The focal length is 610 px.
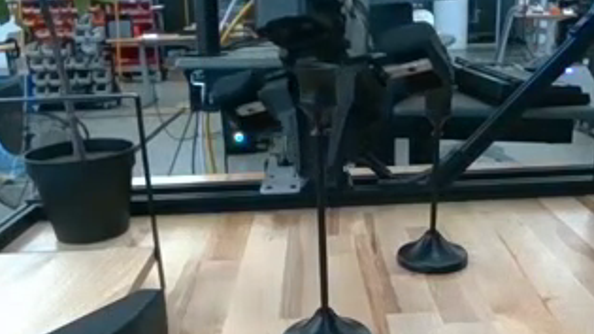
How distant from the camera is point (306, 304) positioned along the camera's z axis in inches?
18.94

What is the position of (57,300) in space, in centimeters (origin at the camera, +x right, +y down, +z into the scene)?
(-19.1, 10.8, 49.2)

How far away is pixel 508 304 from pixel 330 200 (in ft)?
0.904

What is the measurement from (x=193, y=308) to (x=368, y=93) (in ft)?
0.717

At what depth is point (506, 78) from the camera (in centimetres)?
88.9

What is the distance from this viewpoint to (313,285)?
513mm

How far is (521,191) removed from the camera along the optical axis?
69.0cm

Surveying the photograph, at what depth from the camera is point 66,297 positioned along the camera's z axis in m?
0.499

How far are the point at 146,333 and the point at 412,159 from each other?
0.854m

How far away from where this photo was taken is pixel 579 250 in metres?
0.544

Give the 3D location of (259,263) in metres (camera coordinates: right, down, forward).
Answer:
(-0.034, 0.089, 0.560)

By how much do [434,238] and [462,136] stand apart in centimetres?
37.1

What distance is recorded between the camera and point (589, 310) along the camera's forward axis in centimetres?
44.0

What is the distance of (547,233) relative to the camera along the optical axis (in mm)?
586

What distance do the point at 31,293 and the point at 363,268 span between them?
28.0 centimetres

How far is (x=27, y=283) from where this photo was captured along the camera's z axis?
0.527m

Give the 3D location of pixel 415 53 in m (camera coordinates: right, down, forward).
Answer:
(0.091, -0.085, 0.466)
